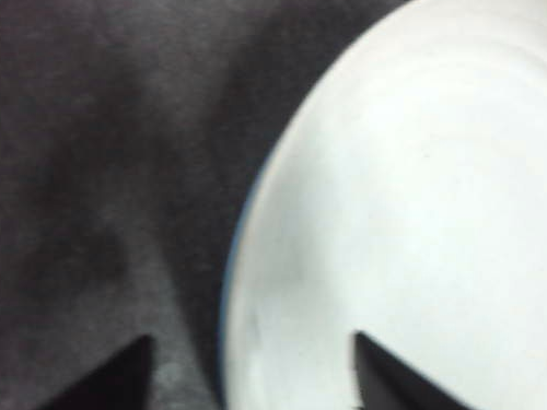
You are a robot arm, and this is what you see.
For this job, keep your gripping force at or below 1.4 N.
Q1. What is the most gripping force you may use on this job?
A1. I may use at most 1.4 N of gripping force.

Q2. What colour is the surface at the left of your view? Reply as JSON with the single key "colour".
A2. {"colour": "dark grey"}

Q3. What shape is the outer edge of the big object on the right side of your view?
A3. Its outer edge is a smooth, rounded curve, like part of a circle or oval.

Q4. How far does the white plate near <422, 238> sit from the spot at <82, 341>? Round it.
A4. ~4 in

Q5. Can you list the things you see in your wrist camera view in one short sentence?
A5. I see a pale plate or shallow dish on a dark surface, with two dark gripper fingertips at the bottom edge.

